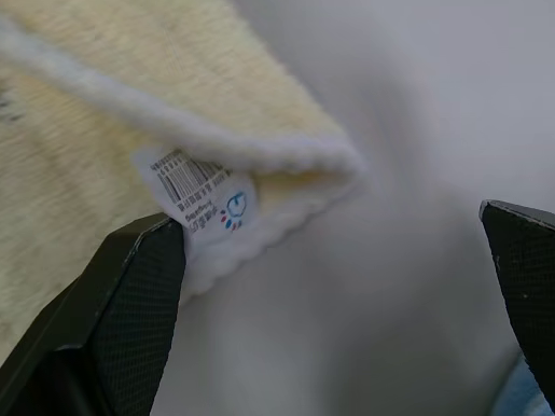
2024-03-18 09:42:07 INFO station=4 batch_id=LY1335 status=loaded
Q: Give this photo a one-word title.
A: Fabric
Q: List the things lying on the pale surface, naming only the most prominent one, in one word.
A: Cloth
Q: How far from point (149, 176) is the small white barcode label at (196, 195)? No need to be exact. Tell me briefly.
A: Approximately 1cm.
Q: Identify the one closer to the camera: point (354, 195) or the small white barcode label at (196, 195). Tell me briefly.
A: The small white barcode label at (196, 195), I think.
Q: How far back from the lens is point (146, 351)? No need to be exact. Tell me briefly.
A: Around 7cm.
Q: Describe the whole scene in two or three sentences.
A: A soft, pale yellow cloth with a white stitched border lies on a plain whitish surface, with a white tag showing at its edge. Dark, textured gripper fingers reach in from the left and right, and a bit of something light blue shows in the bottom right corner.
Q: Which one is closer up, point (244, 99) or point (100, 369)? Answer in a sentence.
A: It looks like point (100, 369) is nearer.
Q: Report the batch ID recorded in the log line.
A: LY1335
